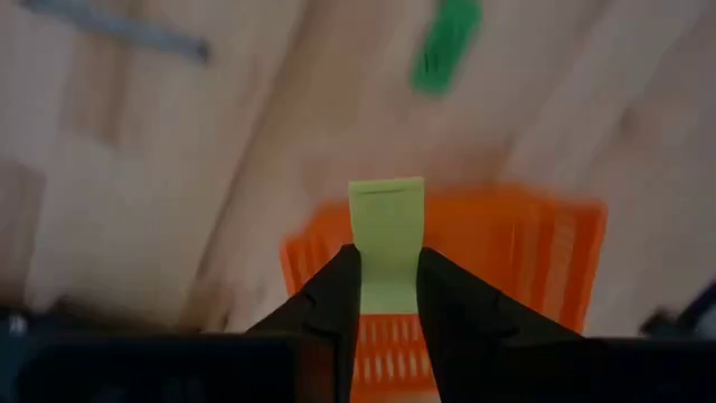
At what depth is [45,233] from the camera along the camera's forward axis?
0.700 ft

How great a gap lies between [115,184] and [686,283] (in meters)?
0.400

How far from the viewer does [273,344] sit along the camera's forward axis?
0.035m

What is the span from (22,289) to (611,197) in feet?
1.256

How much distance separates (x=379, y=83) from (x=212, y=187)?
0.112 meters

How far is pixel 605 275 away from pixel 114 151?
1.088ft

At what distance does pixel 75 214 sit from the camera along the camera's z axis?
210 millimetres

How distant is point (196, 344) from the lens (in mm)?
35

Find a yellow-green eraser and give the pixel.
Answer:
[385,213]

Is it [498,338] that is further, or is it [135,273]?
[135,273]

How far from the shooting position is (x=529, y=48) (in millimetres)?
193

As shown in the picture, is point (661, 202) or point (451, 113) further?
point (661, 202)

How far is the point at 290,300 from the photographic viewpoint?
0.072 m

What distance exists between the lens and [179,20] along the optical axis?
175 millimetres

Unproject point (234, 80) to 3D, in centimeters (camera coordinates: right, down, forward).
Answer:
(-6.6, -6.5, 18.8)

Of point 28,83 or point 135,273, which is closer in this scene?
point 28,83

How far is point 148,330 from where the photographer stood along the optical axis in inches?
9.73

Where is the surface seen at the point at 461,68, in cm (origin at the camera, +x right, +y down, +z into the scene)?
(5.5, -7.3, 19.5)
